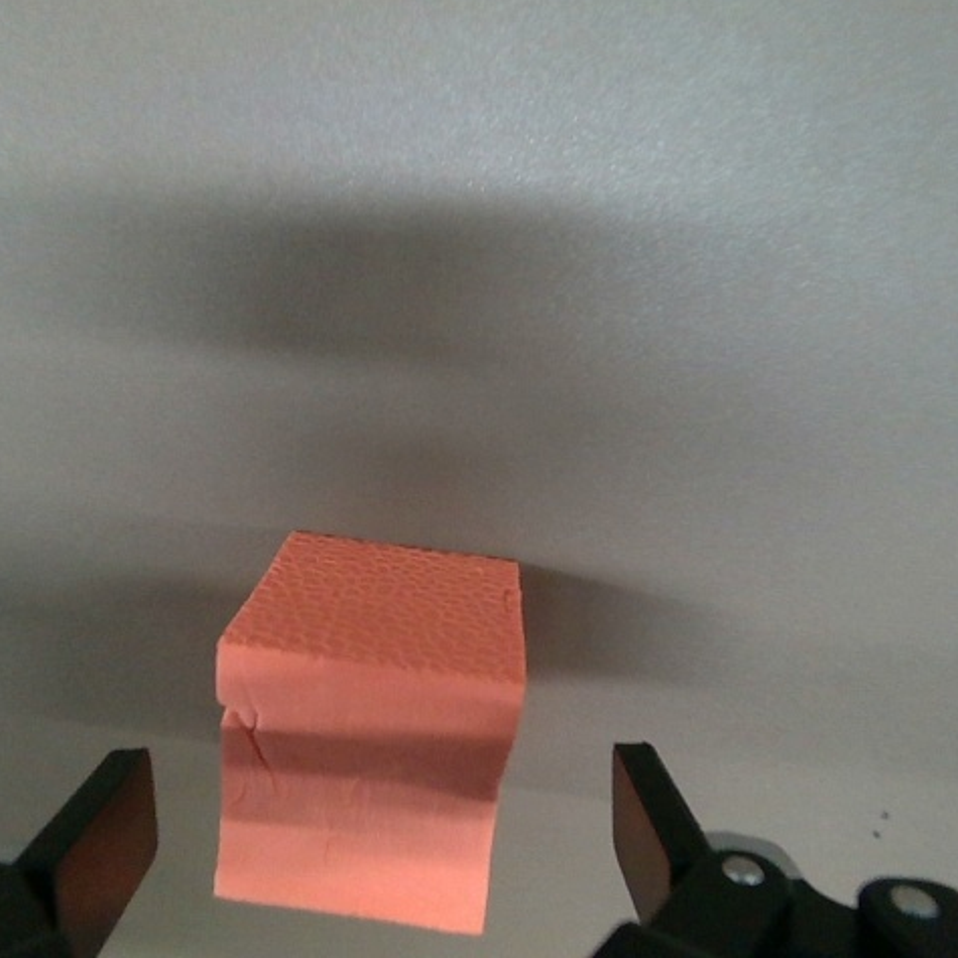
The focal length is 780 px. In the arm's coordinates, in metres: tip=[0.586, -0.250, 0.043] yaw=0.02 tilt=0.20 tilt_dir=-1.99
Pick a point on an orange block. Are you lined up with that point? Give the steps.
Orange block: at (372, 664)
Going straight down, the gripper lands at: (385, 761)
Error right in the image ≈ 0.000 m
Error up in the image ≈ 0.031 m
Image right, in the arm's axes = (cos(yaw), sin(yaw)) = (cos(0.02), sin(0.02)) = (1.000, 0.020)
Image up, in the arm's axes = (-sin(yaw), cos(yaw)) = (-0.020, 1.000)
Move = error right · image right + error up · image up = 0.000 · (1.000, 0.020) + 0.031 · (-0.020, 1.000) = (-0.001, 0.031) m
New position = tip + move = (0.586, -0.250) + (-0.001, 0.031) = (0.585, -0.219) m
Length of the move = √((-0.001)² + 0.031²) = 0.031 m
Lined up (within 0.02 m)? 0.031 ≥ 0.02, so no
